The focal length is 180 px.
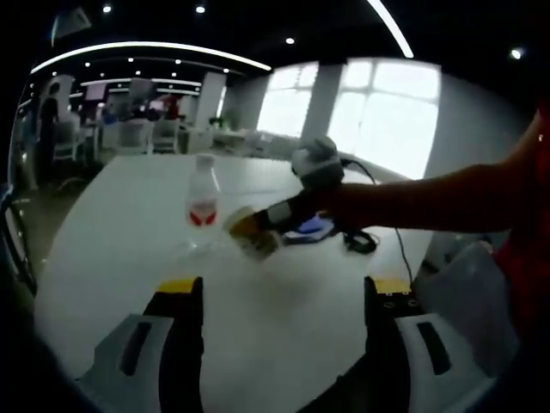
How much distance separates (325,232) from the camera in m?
0.477

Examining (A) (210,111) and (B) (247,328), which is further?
(A) (210,111)

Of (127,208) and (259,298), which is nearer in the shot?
(259,298)

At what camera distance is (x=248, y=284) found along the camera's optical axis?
0.883ft

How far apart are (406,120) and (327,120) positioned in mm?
1375

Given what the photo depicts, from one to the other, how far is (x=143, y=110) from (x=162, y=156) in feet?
8.229

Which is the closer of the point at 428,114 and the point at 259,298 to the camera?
the point at 259,298

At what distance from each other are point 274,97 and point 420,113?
3339mm

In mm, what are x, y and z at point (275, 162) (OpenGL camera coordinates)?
(-54, 301, -1354)

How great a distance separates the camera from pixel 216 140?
10.397 feet

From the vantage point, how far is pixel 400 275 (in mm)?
357

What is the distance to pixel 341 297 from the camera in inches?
11.02

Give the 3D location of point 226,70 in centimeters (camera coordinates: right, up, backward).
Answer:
(-162.9, 382.5, -410.4)

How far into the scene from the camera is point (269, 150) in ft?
9.170

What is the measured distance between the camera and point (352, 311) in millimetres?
251

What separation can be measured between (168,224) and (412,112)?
2786 millimetres

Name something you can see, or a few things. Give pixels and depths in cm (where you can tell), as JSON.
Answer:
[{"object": "white table", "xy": [129, 249], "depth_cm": 23.8}, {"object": "water bottle", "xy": [202, 211]}]

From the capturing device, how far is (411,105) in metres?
1.778
